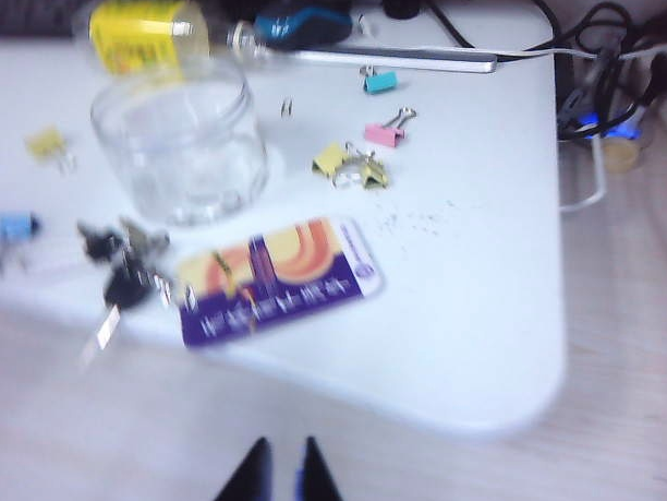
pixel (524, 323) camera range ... 0.25 metres
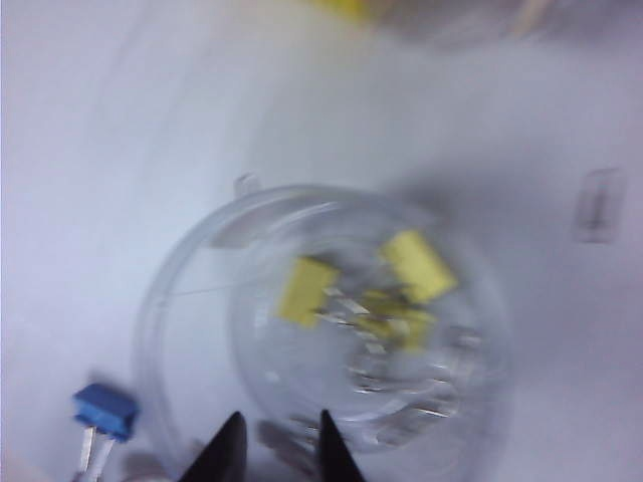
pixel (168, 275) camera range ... 0.20 metres
